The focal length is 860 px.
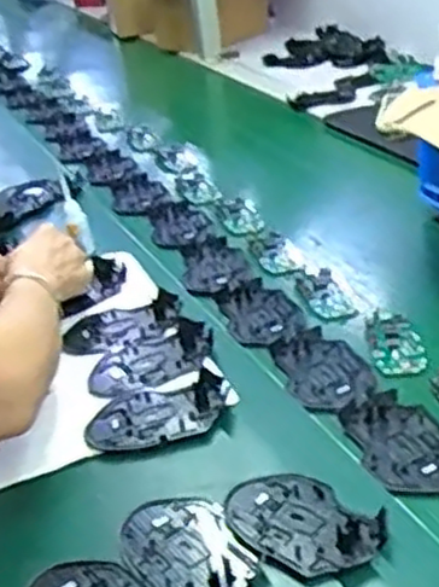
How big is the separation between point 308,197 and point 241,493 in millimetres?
845

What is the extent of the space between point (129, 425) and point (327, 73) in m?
0.982

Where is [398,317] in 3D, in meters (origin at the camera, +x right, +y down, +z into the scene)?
(0.168, 0.022, 0.800)

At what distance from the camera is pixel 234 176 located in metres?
1.587

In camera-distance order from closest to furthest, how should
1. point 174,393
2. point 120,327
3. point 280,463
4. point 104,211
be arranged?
1. point 280,463
2. point 174,393
3. point 120,327
4. point 104,211

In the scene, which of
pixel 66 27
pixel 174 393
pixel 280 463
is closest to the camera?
pixel 280 463

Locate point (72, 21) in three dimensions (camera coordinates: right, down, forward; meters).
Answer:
(-0.356, -0.659, 2.156)

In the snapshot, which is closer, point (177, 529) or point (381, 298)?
point (177, 529)

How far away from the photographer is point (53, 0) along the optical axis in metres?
2.138

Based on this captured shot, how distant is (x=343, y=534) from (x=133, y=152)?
0.782 m

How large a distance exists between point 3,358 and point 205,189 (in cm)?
54.4

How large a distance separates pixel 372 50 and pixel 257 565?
1.168 metres

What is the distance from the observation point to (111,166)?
1.196m

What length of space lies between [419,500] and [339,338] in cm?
22.3

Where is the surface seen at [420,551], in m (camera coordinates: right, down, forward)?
(0.127, 0.163, 0.530)

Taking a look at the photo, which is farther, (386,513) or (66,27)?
(66,27)

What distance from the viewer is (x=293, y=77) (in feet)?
4.993

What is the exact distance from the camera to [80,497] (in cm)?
63.0

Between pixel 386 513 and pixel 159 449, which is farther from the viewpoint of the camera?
pixel 159 449

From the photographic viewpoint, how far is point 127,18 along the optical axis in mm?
1794

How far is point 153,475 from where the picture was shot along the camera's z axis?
2.091 feet

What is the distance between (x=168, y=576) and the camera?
0.552 metres

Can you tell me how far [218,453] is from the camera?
0.646 metres
